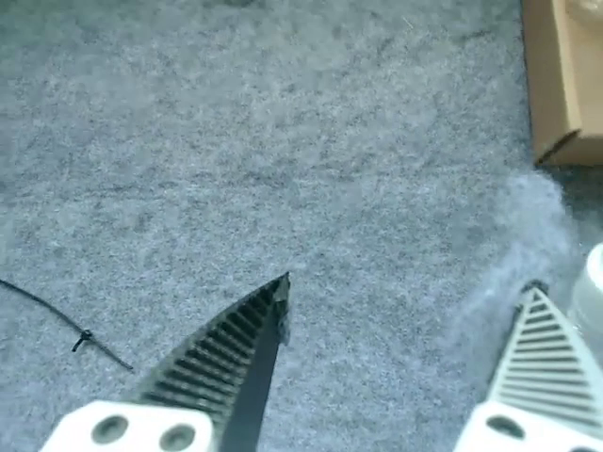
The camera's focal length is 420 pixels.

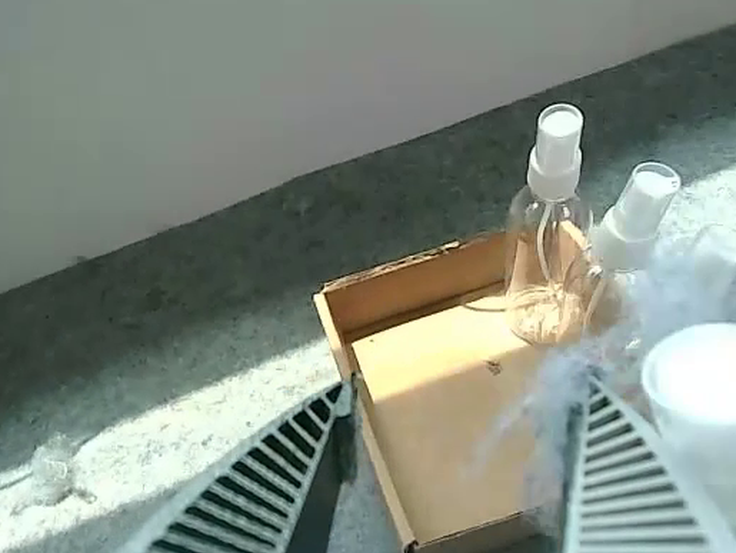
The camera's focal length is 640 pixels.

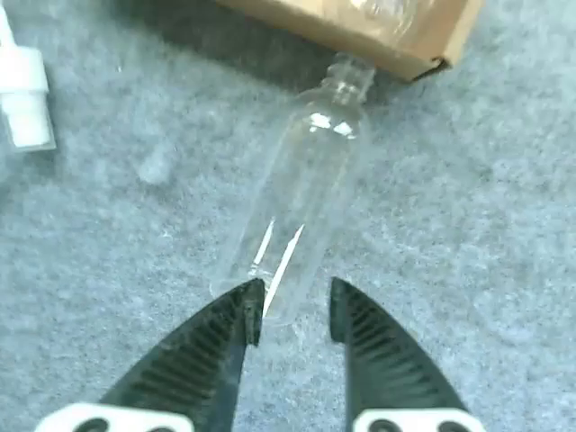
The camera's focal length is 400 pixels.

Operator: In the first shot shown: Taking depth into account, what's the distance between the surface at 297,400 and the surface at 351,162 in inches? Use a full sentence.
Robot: The direct distance between the surface at 297,400 and the surface at 351,162 works out to 5.2 in.
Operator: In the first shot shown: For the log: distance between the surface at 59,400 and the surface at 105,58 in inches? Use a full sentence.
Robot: Between the surface at 59,400 and the surface at 105,58, the distance is 8.3 in.
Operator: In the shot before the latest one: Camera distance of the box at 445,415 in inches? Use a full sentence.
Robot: The estimated depth of the box at 445,415 from the camera is 13.6 in.
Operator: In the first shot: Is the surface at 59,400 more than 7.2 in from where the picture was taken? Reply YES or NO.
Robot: YES
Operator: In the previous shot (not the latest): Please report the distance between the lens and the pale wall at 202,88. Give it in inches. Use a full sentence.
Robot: Judging by eye, the pale wall at 202,88 is 16.4 in from the camera.
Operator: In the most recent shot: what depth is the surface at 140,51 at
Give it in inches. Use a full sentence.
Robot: Relative to the camera, the surface at 140,51 sits at a depth of 7.2 in.
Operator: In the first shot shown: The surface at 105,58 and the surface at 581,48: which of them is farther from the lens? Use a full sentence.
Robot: When the surface at 105,58 and the surface at 581,48 are compared by camera distance, the farther is the surface at 105,58.
